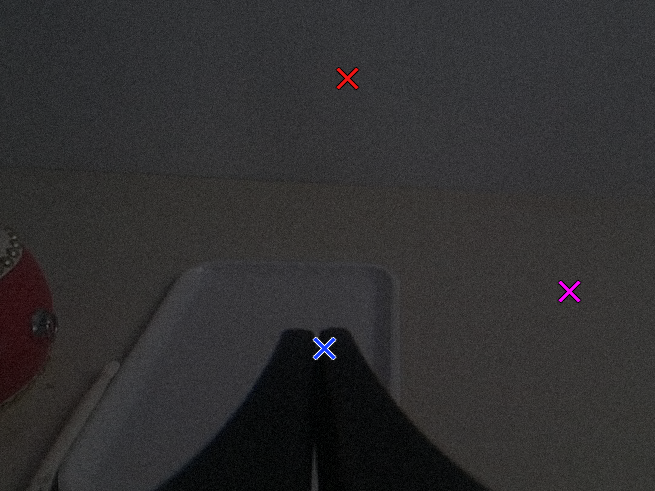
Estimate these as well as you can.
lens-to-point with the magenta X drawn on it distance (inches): 20.0
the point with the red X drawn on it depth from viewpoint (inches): 25.3
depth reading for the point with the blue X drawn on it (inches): 4.2
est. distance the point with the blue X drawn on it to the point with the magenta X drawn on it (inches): 17.7
